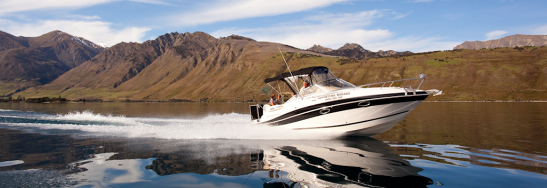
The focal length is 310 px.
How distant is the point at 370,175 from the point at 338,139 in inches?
290

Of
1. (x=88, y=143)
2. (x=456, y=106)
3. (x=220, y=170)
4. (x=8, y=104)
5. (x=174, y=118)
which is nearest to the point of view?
(x=220, y=170)

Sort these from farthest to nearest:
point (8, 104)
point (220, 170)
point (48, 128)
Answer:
point (8, 104) > point (48, 128) > point (220, 170)

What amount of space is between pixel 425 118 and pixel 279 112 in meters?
17.1

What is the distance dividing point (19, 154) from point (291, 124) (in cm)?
1158

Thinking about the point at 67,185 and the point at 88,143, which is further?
the point at 88,143

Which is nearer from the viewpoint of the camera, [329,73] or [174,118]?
[329,73]

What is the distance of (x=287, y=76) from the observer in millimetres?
17656

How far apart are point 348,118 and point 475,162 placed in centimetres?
571

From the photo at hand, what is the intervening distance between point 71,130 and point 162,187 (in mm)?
15239

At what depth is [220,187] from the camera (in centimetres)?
766

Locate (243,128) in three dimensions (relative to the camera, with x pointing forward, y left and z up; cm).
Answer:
(1828, 176, -205)

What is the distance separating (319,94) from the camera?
49.8ft

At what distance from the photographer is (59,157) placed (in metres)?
10.9

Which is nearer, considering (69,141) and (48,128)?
(69,141)

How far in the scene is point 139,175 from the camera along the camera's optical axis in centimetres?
880

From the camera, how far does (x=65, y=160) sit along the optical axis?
10492mm

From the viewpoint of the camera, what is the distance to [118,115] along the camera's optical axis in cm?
3662

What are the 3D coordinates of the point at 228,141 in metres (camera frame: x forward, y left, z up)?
(15.30, 2.25, -2.38)

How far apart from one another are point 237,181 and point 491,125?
20316mm

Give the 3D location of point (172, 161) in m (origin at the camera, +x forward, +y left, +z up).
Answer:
(10.45, 3.43, -2.30)

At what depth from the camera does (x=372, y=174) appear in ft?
28.3

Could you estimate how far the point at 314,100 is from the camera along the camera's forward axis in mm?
15180
